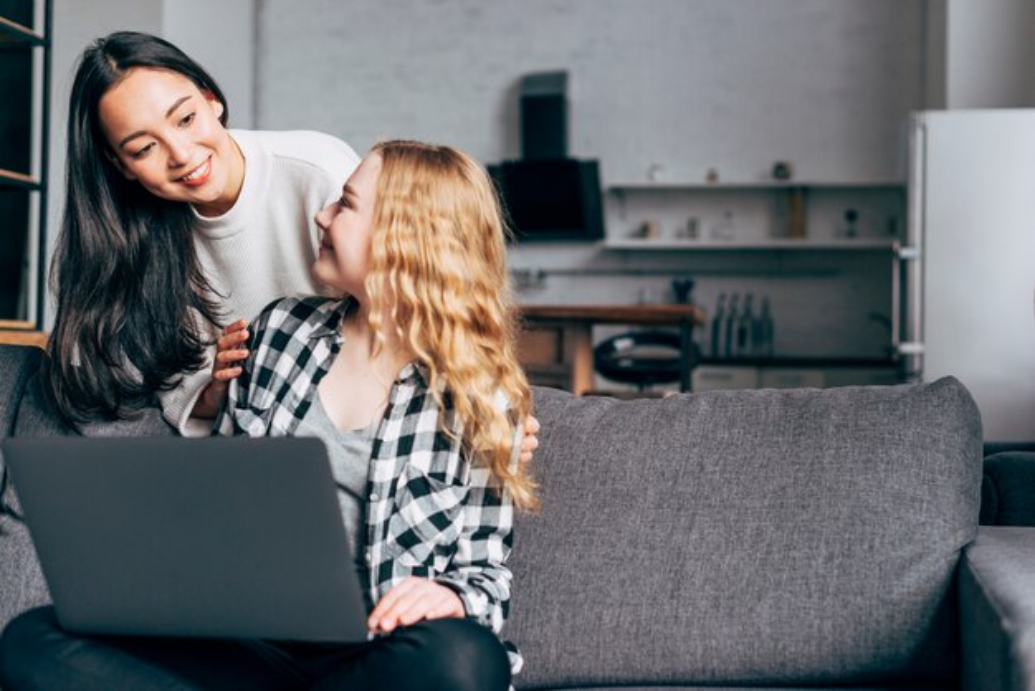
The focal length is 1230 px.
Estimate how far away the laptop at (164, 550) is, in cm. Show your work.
Opposite edges: (29, 537), (345, 537)
Real size ≈ 31.1 cm
Size in the image = 345 - 29 = 316 px
Depth = focal length · real size / size in the image = 1230 · 31.1 / 316 = 121.1 cm
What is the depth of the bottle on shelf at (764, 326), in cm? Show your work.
Opposite edges: (763, 296), (763, 355)
Real size ≈ 37.3 cm
Size in the image = 355 - 296 = 59 px
Depth = focal length · real size / size in the image = 1230 · 37.3 / 59 = 777.6 cm
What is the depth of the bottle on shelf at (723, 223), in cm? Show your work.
Opposite edges: (725, 210), (725, 240)
Real size ≈ 19.3 cm
Size in the image = 240 - 210 = 30 px
Depth = focal length · real size / size in the image = 1230 · 19.3 / 30 = 791.3 cm
